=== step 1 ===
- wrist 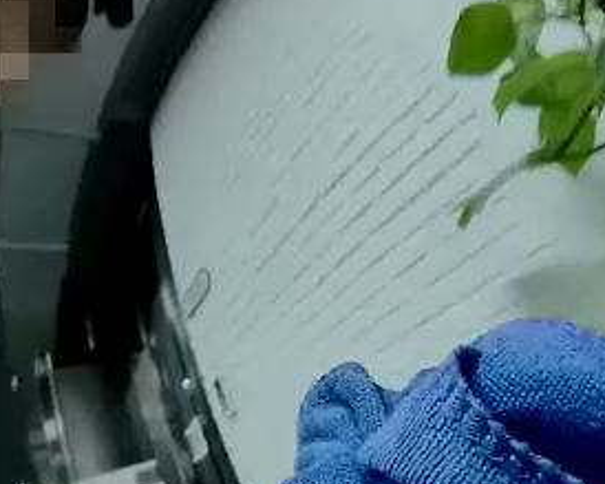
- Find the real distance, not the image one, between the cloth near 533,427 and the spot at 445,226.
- 71.7 cm
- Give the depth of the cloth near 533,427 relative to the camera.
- 6.0 cm
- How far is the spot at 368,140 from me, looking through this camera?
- 93.9 cm
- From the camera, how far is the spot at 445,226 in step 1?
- 72.2 cm
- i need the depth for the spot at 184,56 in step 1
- 229.8 cm
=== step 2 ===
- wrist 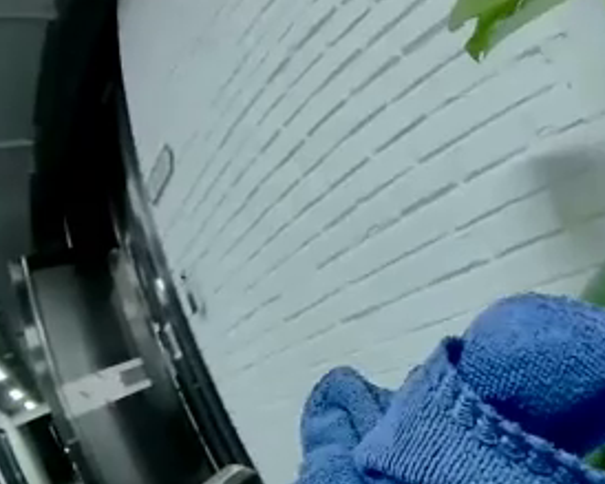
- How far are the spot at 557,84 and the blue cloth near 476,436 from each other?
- 56.0 cm
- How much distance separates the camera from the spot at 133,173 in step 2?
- 169.4 cm
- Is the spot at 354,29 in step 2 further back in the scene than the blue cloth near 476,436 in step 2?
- yes
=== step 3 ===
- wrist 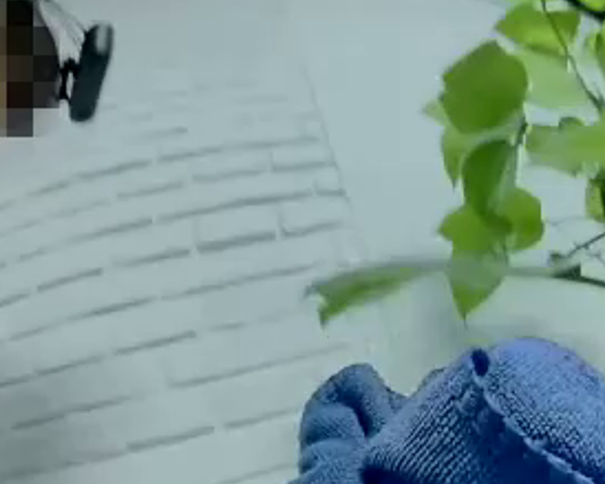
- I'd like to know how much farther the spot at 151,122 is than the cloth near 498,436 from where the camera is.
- 63.8 cm
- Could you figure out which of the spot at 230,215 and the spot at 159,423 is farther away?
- the spot at 230,215
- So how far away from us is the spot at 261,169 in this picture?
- 62.5 cm
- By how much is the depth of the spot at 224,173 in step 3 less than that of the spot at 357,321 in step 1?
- 25.5 cm
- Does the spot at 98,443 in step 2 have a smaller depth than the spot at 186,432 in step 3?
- no
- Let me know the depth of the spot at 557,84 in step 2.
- 40.8 cm
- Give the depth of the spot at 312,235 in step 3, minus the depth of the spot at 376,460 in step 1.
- 47.5 cm
